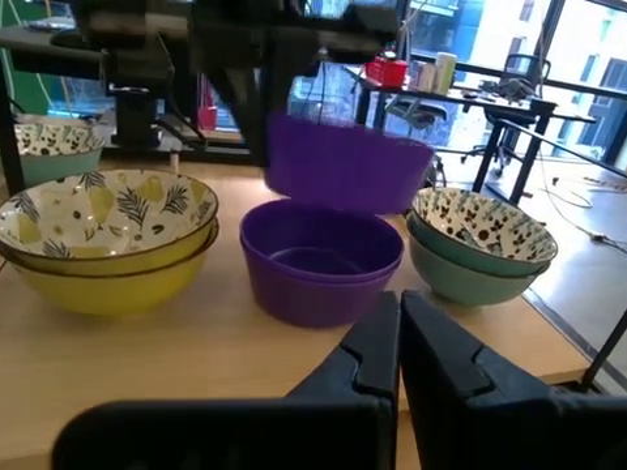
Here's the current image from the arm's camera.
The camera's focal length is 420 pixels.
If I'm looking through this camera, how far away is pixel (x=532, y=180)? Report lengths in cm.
It's 341.9 cm away.
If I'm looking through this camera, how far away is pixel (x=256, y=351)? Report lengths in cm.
It's 26.7 cm away.
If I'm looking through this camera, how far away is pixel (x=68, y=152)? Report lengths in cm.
It's 56.1 cm away.
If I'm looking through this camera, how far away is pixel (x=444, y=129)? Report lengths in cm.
It's 326.7 cm away.
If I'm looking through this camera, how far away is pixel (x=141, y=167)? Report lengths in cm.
It's 61.1 cm away.
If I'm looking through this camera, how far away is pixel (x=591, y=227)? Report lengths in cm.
It's 280.0 cm away.
